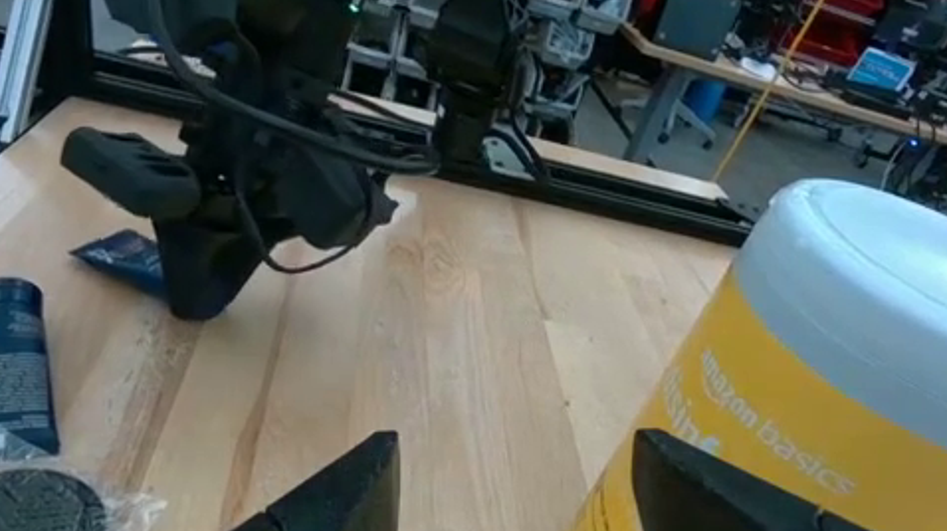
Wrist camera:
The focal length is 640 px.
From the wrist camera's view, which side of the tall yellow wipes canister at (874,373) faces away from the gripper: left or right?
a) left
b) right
b
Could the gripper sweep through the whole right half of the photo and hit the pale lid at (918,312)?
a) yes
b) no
a
